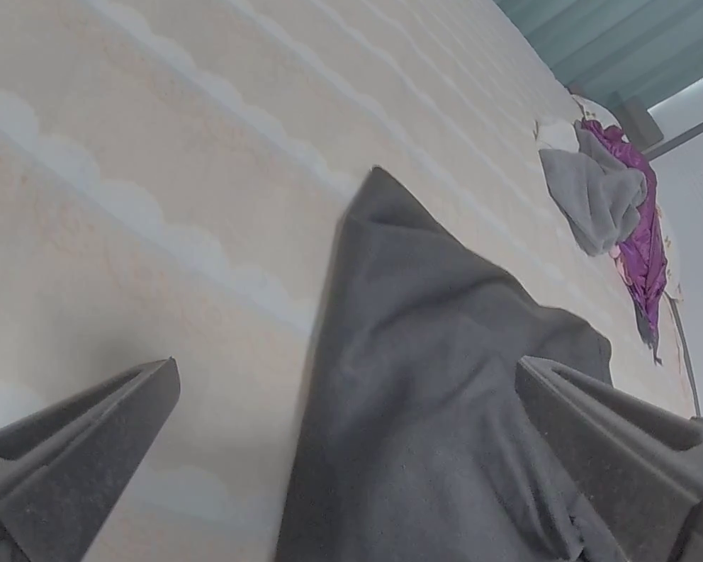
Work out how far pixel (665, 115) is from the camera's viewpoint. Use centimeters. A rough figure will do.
Looks like 129 centimeters.
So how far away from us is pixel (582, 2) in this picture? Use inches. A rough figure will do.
It's about 42 inches away.
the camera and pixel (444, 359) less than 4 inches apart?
no
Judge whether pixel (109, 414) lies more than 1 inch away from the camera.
yes
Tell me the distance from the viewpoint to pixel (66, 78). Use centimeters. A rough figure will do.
It's about 11 centimeters away.
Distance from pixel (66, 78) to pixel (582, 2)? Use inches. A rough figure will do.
I get 70 inches.
